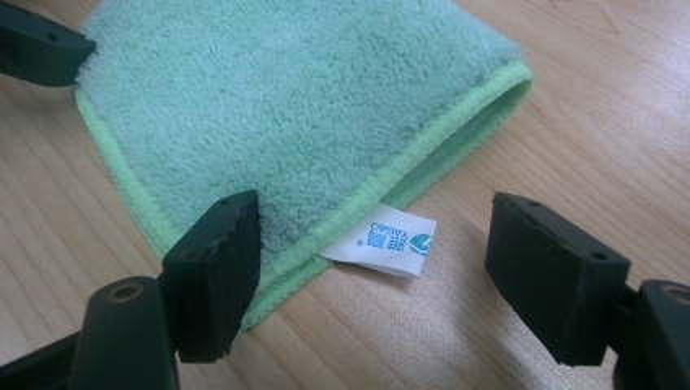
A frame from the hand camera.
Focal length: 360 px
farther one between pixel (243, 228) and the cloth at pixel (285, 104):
the cloth at pixel (285, 104)
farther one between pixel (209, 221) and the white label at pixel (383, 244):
the white label at pixel (383, 244)
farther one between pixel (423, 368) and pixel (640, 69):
pixel (640, 69)
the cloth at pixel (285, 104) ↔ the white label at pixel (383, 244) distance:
5.4 centimeters
